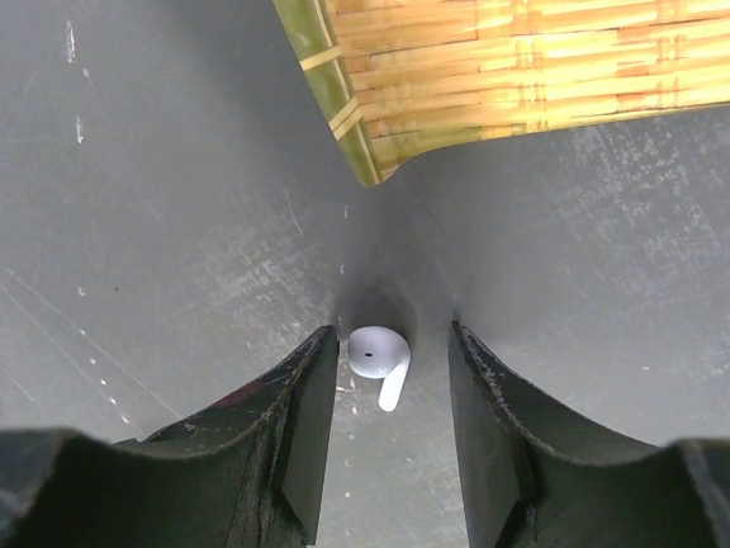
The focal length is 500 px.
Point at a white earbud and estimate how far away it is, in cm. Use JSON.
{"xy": [378, 349], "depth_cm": 14.6}
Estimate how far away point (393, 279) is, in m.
0.145
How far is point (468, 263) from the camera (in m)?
0.141
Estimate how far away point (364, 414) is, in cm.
16.7
